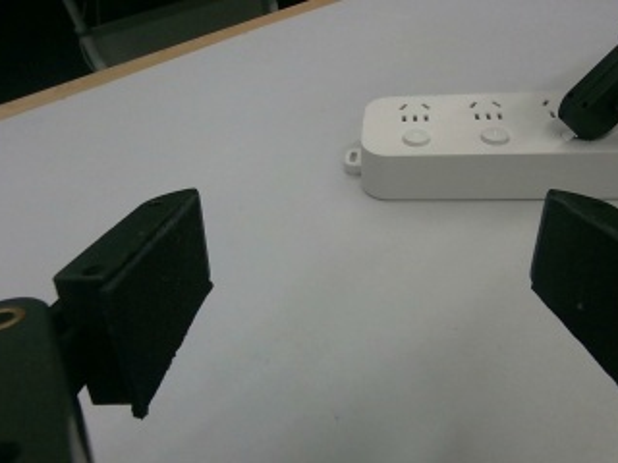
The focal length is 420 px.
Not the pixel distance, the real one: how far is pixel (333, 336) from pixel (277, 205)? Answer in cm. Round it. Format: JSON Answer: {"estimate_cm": 10}
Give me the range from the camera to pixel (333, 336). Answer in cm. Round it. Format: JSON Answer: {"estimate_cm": 19}
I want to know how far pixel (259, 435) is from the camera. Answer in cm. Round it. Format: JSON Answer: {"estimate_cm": 16}
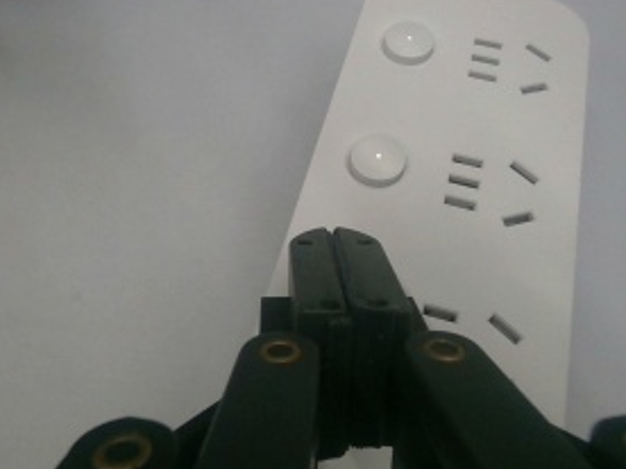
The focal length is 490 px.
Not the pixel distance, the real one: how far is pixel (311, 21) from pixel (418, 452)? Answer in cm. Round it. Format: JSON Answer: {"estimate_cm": 17}
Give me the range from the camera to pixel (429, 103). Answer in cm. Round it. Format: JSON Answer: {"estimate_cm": 14}
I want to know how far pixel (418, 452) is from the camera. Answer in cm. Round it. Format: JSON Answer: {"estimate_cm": 7}
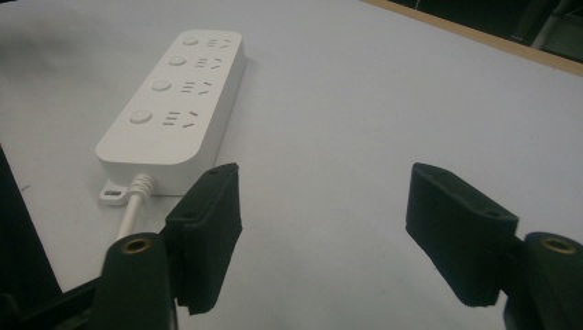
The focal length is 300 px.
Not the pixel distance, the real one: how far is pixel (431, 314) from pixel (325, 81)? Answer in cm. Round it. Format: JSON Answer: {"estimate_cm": 24}
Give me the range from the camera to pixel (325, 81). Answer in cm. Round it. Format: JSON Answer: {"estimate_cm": 32}
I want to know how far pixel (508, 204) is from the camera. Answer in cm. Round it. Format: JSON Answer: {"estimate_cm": 22}
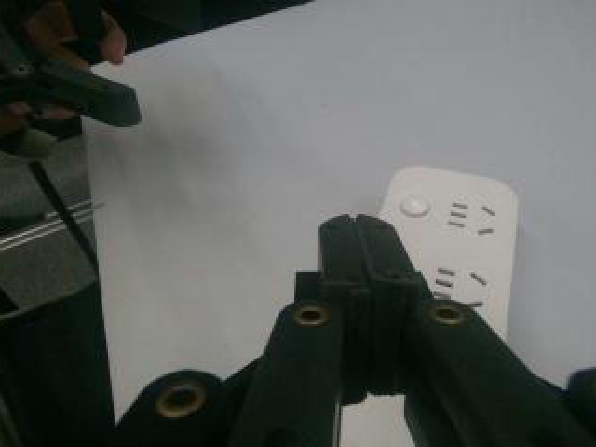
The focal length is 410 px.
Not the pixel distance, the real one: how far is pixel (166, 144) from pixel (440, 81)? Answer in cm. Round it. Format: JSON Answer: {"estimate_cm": 23}
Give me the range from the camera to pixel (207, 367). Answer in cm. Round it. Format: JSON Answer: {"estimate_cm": 21}
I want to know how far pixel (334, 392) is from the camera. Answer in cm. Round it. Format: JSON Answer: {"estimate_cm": 5}
